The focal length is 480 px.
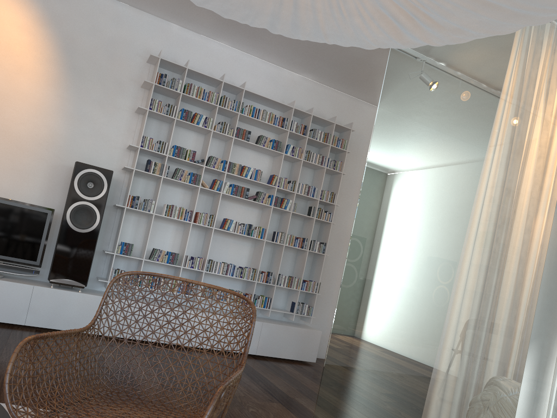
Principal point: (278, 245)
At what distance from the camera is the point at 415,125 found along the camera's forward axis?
2285 millimetres

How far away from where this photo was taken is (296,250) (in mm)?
4934

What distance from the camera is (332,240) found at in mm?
5101

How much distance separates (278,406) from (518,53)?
7.56 feet

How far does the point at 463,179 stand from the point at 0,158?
3522 mm

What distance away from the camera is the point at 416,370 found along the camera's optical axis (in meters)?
1.94

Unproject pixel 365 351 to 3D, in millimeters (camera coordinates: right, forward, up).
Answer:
(409, 2267, -500)

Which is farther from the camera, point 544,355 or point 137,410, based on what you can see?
point 137,410

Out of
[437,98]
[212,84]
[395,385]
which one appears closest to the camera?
[395,385]

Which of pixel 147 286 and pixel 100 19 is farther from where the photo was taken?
pixel 100 19

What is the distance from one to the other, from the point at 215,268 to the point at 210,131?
4.03 ft

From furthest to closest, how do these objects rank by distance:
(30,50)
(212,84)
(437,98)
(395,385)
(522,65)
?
(212,84)
(30,50)
(437,98)
(395,385)
(522,65)

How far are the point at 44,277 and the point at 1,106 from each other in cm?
139

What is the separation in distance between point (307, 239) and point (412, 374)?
2.85 meters

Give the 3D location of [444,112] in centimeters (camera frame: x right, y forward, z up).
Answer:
(73, 212, 58)

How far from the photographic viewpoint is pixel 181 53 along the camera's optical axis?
14.3ft

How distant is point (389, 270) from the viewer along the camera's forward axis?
2.24m

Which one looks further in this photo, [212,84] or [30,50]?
[212,84]

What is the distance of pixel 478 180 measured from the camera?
6.10ft

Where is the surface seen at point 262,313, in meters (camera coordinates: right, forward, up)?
(-0.15, 4.72, -0.67)

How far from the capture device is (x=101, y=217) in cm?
384

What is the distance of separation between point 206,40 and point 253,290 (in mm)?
2362

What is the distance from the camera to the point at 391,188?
2350mm
